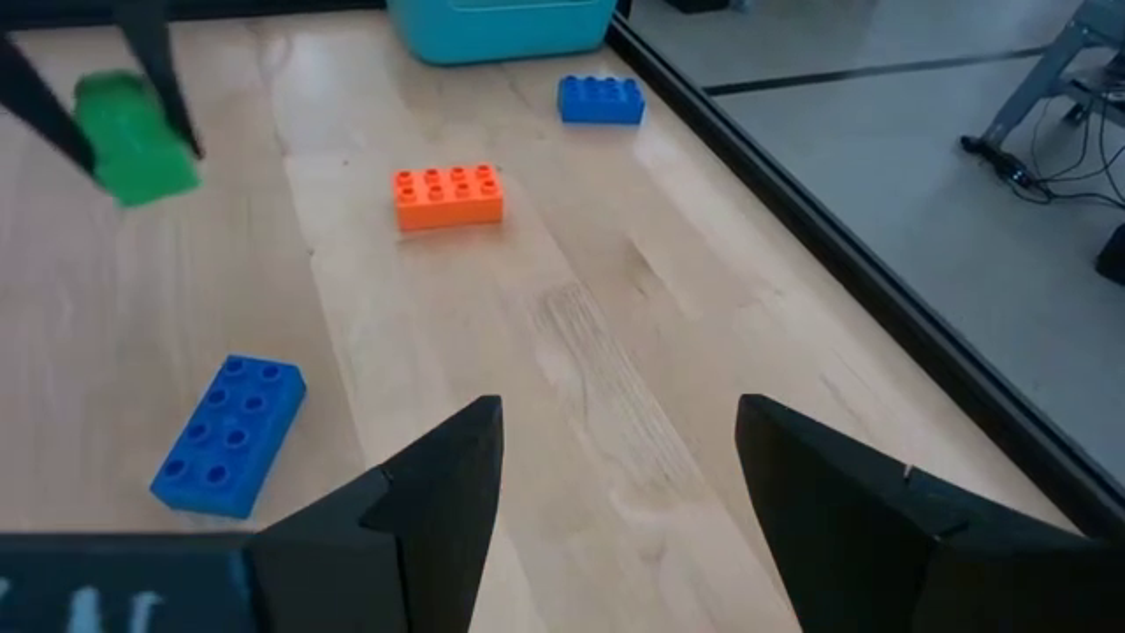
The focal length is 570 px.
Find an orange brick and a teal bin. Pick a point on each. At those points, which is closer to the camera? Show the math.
Orange brick: at (450, 196), depth ≈ 32.9 cm
Teal bin: at (454, 32), depth ≈ 42.9 cm
Compare the depths: 32.9 < 42.9
Closer to the camera: orange brick
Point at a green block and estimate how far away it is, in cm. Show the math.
Pixel: (143, 155)
Opposite edges: (111, 71), (155, 199)
Size in pixels = √((155 − 111)² + (199 − 71)²) = 135 px
True size ≈ 5.0 cm
Depth = focal length × true size / size in pixels = 570 × 5.0 / 135 = 21.1 cm
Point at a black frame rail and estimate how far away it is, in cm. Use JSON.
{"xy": [1080, 486], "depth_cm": 26.9}
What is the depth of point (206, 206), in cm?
32.5
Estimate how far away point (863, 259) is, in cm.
34.4
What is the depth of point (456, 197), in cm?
32.8
